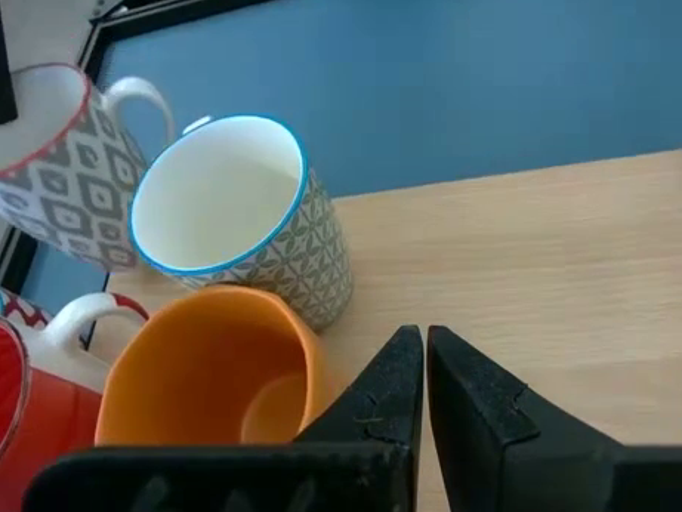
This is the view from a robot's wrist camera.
> Estimate the camera's range to the point at <651, 82>.
[1] 8.9 cm [2] 4.5 cm [3] 17.3 cm [4] 33.7 cm
4
> Ranking the point at <203, 108> and the point at <379, 277> by distance from the camera, which comes out farther?
[1] the point at <379, 277> [2] the point at <203, 108>
2
> distance from camera to the point at <348, 144>?
[1] 18.3 cm [2] 27.1 cm [3] 40.1 cm [4] 59.3 cm
3
> I'm wondering how far the point at <196, 36> is from the point at <651, 82>.
[1] 95.1 cm [2] 21.6 cm [3] 10.3 cm [4] 45.3 cm
4
